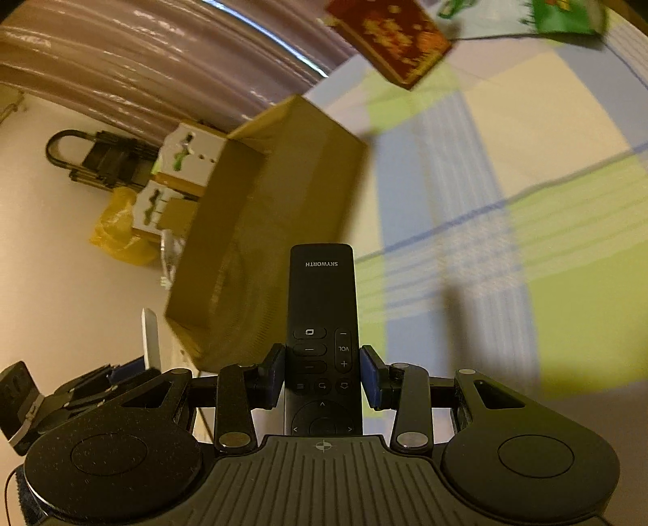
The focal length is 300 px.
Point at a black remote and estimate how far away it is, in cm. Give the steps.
Pixel: (323, 324)
Opposite edges: (286, 340), (358, 339)
Span in pixels = sqrt((358 - 286)**2 + (340 - 339)**2) = 72 px
Real span ~ 3.4 cm
Distance = focal length * real span / span in pixels = 300 * 3.4 / 72 = 14.2 cm
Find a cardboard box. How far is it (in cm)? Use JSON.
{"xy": [276, 227], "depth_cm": 32.2}
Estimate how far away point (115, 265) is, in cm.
139.2
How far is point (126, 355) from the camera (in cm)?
134.3
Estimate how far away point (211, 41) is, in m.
1.042
